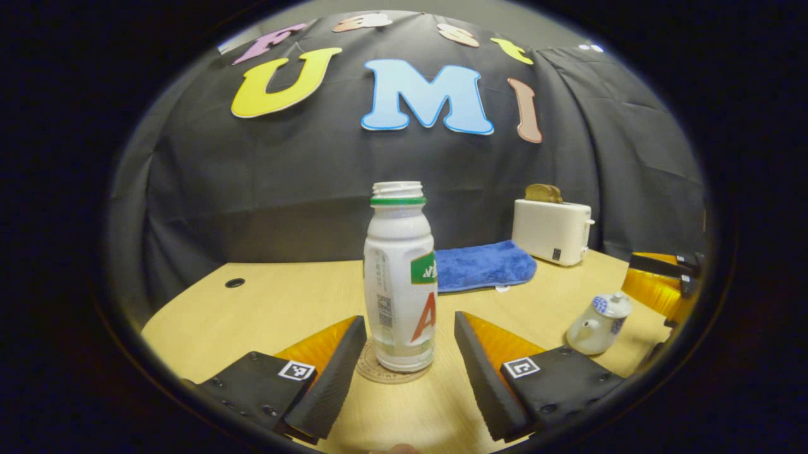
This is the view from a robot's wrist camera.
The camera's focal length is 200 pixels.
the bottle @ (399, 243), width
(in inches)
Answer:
2.1in.
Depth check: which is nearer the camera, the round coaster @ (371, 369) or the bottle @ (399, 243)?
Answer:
The bottle.
